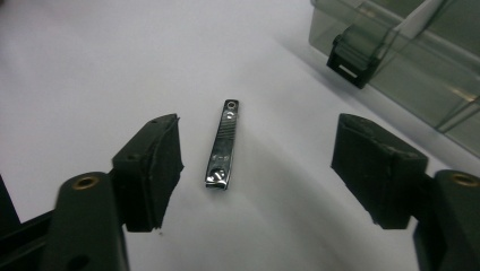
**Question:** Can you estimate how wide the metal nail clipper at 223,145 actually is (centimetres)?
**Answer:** 1.2 cm

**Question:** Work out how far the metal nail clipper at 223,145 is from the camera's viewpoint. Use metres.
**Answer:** It's roughly 0.140 m from the lens.

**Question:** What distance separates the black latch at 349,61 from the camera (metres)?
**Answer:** Roughly 0.138 m from the viewpoint.

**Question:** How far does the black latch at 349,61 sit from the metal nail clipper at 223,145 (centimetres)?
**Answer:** Straight line: 8.5 cm.

